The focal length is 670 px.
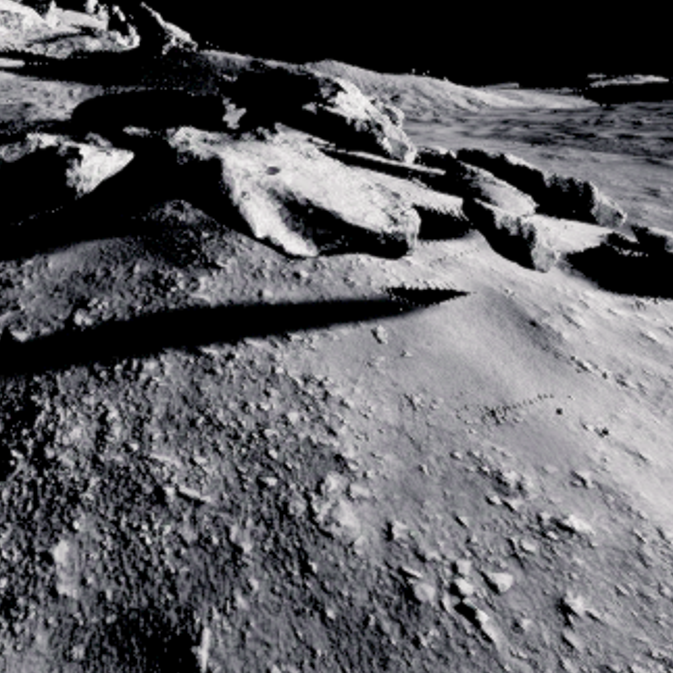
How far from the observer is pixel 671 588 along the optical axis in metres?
2.64

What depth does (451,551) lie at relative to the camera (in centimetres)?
269

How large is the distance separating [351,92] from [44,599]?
4602 millimetres

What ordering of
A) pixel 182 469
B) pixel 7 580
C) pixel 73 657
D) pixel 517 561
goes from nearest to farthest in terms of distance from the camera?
pixel 73 657 < pixel 7 580 < pixel 517 561 < pixel 182 469

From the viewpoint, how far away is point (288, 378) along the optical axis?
3485mm

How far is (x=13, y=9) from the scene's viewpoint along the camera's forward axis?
49612mm

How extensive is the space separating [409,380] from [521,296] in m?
1.49

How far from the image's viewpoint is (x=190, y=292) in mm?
4175

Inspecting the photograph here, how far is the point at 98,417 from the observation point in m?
3.15

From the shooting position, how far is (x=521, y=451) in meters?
3.17

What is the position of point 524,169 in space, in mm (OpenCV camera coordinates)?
(1951, -1801, 7216)

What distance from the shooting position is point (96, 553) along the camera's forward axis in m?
2.56

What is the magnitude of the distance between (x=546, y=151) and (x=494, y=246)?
917cm

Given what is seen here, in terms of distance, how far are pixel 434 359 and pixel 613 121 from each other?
1740 cm

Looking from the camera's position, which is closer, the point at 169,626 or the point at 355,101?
the point at 169,626

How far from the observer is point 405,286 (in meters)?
4.43

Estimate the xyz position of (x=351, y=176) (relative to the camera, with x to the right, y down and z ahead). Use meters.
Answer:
(0.06, -0.75, 3.04)

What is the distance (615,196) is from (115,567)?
26.5ft

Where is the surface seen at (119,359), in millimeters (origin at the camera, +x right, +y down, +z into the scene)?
(-1167, 116, 3521)

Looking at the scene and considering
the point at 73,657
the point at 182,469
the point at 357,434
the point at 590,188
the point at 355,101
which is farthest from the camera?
the point at 590,188

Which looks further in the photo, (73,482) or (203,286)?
(203,286)

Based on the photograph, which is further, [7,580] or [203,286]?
[203,286]

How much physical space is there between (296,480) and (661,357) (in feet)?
8.05
